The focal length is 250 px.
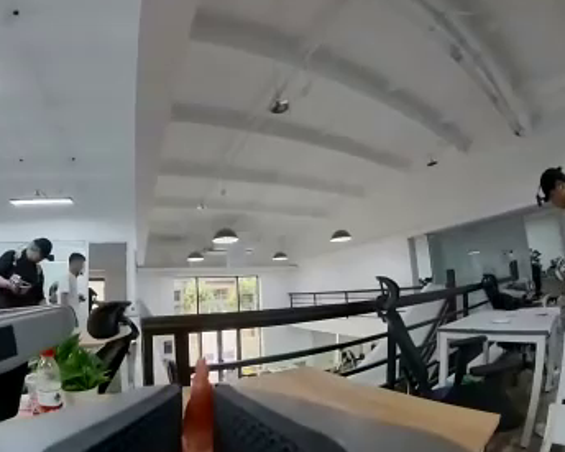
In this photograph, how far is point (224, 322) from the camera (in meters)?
1.017

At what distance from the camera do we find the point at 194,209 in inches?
241.61

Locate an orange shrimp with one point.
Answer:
[196,428]

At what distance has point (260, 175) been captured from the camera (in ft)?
17.606

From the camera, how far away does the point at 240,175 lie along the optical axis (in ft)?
16.828

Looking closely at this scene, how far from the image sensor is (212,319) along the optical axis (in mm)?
992

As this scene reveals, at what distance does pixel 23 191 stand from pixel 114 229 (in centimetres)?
225.0

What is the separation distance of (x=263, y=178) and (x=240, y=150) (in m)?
1.054

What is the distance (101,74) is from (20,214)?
3824mm

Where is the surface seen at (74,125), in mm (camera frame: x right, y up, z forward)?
(-2890, 1646, 2754)

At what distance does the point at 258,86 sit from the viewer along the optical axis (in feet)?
10.319

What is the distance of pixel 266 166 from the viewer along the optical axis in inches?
205.56

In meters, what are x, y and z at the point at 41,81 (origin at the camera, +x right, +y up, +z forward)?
(-2.614, 1.911, 1.888)

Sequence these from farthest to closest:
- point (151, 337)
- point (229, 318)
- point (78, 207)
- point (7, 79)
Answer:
point (78, 207)
point (7, 79)
point (229, 318)
point (151, 337)

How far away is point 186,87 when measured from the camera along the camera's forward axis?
2.858 meters

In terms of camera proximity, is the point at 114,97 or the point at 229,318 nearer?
the point at 229,318

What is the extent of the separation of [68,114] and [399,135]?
542.0 centimetres

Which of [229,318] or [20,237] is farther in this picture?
[20,237]
